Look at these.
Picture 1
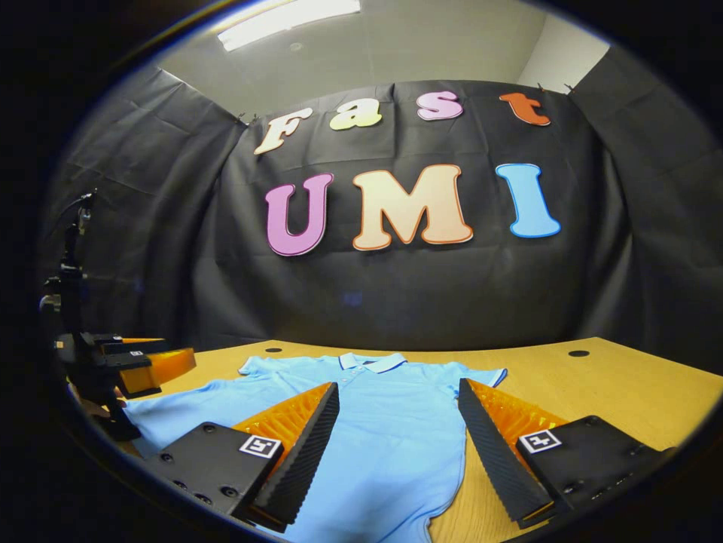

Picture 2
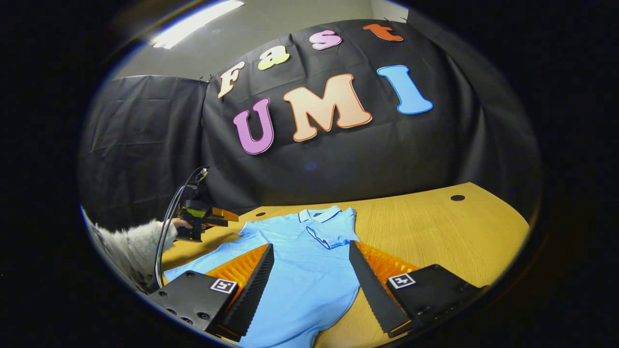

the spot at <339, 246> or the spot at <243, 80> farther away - the spot at <243, 80>
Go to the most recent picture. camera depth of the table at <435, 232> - 24.6 centimeters
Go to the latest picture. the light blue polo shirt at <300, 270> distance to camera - 26.2 centimeters
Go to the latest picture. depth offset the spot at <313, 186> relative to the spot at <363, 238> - 39.7 centimeters
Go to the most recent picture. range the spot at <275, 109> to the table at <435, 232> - 85.5 centimeters
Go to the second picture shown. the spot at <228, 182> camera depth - 92.9 centimeters
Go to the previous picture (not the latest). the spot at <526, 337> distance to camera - 55.8 centimeters
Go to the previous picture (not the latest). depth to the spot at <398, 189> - 73.6 centimeters
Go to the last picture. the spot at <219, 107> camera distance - 84.9 centimeters
